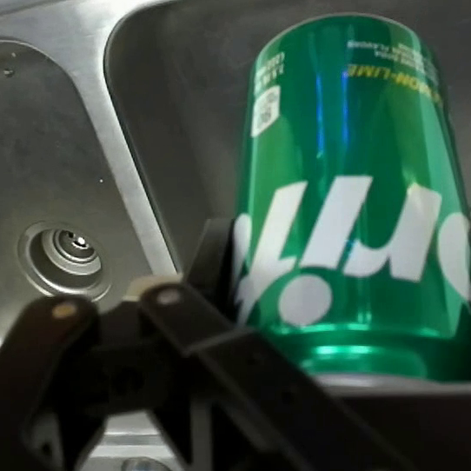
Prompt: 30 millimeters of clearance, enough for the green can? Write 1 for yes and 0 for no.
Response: 0

